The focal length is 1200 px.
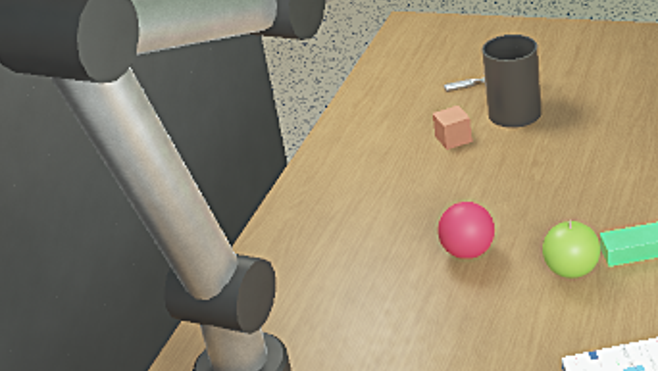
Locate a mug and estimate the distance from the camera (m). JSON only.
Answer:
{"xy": [512, 79], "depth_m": 1.577}

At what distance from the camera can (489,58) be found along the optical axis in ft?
5.17

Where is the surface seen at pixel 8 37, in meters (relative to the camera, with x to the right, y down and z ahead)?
(-0.236, -0.111, 0.941)

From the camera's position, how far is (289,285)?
1.42 m

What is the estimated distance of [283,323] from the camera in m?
1.36

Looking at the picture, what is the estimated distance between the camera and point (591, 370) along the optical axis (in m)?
1.09

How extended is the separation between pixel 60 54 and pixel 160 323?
0.99 metres

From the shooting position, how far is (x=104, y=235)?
170.8cm

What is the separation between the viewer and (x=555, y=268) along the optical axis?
51.99 inches

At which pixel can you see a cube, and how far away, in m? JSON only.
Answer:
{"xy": [453, 127], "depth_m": 1.585}

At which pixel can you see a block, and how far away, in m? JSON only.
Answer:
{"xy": [635, 245], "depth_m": 1.334}

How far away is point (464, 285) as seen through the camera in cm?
136.3

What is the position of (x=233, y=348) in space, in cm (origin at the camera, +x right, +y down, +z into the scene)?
(-9.2, 16.2, 122.6)

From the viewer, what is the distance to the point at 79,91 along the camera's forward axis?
38.23 inches
